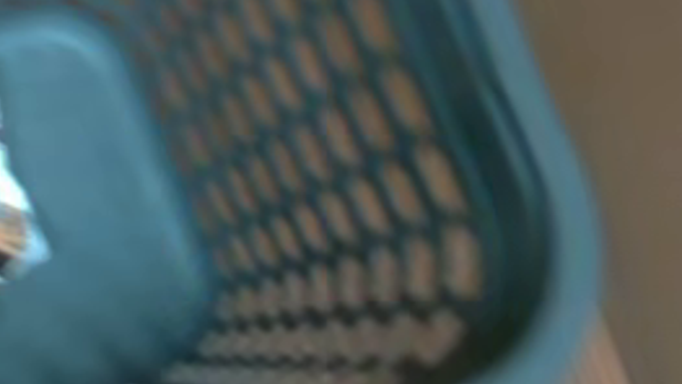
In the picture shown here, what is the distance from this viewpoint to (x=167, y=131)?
498mm

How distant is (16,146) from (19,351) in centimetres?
12.0

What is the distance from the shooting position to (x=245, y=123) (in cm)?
44.0

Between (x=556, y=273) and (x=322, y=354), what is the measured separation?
0.389 feet

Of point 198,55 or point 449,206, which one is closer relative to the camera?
point 449,206

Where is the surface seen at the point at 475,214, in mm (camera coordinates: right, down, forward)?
(48, 9, 333)

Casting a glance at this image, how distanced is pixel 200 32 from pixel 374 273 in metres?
0.160

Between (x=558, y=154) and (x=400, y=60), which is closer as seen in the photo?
(x=558, y=154)

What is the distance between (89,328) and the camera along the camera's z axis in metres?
0.465

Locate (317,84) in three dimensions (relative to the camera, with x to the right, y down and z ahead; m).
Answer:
(-0.012, -0.048, 0.393)

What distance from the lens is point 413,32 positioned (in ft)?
1.124

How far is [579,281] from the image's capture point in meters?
0.306

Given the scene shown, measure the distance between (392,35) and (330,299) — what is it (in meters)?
0.127

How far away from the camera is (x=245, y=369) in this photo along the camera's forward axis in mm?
409

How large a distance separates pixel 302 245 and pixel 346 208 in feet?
0.140

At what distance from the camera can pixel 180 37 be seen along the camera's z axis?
458 millimetres

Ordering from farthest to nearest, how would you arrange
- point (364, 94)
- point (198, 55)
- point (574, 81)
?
point (574, 81) > point (198, 55) > point (364, 94)

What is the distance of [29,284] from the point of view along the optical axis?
1.489 ft

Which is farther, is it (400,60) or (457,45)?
(400,60)

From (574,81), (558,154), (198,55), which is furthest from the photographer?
(574,81)

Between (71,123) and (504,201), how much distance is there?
0.914 feet

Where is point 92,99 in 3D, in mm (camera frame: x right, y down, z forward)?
(-150, -56, 499)

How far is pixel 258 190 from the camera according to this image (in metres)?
0.446
